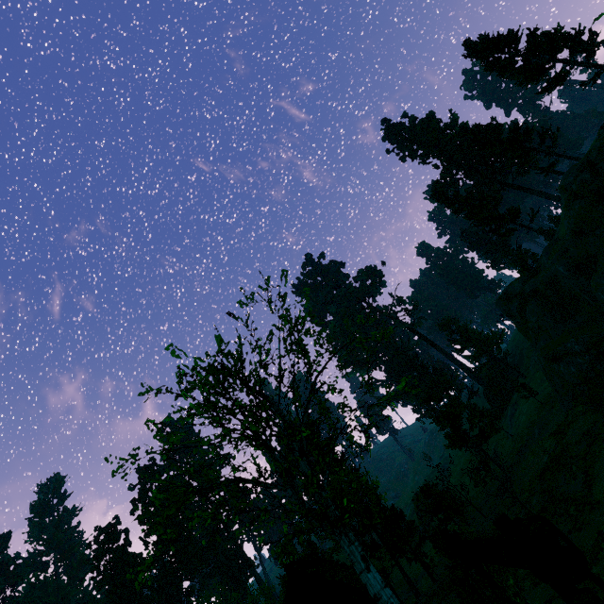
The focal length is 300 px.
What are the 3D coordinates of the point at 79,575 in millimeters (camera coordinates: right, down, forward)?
(-54459, 66947, 74000)

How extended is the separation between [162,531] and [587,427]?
27626 millimetres

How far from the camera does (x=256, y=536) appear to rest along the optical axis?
3127 inches

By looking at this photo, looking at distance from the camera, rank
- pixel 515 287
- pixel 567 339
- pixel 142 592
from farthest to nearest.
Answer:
pixel 142 592 → pixel 515 287 → pixel 567 339

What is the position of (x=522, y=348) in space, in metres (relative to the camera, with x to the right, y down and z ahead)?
(43.46, 9.21, 59.56)

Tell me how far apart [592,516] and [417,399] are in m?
52.0

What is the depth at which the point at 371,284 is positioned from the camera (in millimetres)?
73125

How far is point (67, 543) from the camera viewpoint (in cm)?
7662

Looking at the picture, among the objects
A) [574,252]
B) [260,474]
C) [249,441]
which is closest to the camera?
[249,441]

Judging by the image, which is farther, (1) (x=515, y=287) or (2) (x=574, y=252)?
(1) (x=515, y=287)

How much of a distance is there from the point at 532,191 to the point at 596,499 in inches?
1937

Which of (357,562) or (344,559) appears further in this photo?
(344,559)

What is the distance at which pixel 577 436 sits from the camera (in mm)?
22375

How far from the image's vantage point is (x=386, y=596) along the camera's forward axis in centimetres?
974

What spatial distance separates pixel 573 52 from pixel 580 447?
33.2 m

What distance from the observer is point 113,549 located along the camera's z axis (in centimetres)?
5681

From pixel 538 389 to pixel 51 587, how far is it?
10844cm

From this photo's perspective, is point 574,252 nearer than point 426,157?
Yes

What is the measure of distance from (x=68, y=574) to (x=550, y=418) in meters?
103

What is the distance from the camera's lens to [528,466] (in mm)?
28188

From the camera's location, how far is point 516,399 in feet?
158

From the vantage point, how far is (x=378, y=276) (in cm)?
7219

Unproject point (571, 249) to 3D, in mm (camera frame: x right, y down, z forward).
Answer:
(25664, -4989, 28766)
